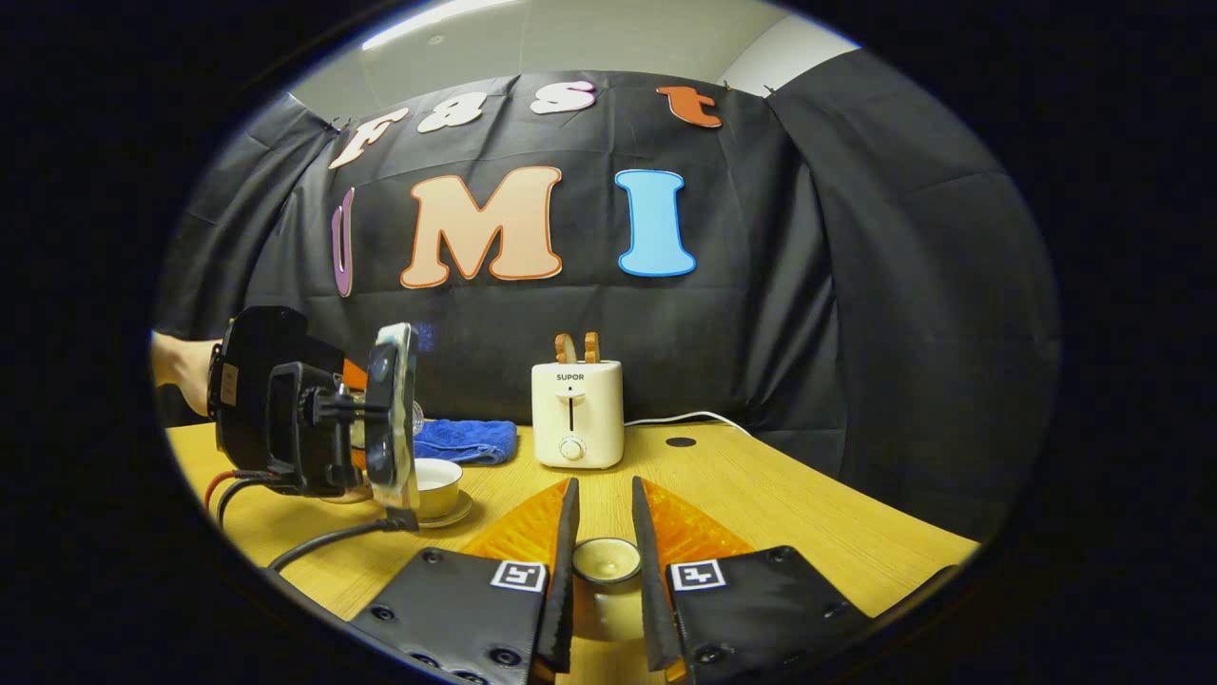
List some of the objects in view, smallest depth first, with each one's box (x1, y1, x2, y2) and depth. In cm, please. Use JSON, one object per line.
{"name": "white bowl", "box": [572, 538, 641, 586], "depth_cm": 8.2}
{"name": "white cup", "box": [415, 459, 463, 519], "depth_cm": 23.4}
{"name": "white toaster", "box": [531, 361, 625, 469], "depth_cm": 39.0}
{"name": "blue towel", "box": [414, 420, 516, 464], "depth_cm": 42.5}
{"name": "orange letter", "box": [400, 166, 562, 288], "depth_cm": 57.2}
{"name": "blue letter", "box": [615, 169, 696, 277], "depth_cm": 60.2}

